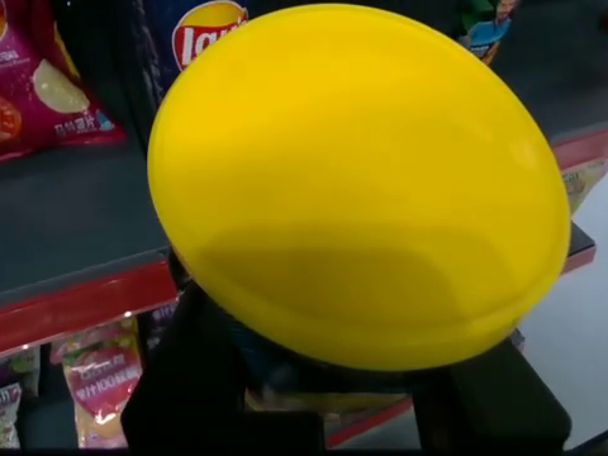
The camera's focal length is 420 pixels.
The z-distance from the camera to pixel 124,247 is 12.9 inches.
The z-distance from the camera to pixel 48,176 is 15.1 inches.
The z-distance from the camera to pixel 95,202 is 14.3 inches.
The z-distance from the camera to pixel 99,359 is 25.1 inches.
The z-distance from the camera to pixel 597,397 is 51.0 inches.
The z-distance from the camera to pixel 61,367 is 26.4 inches.
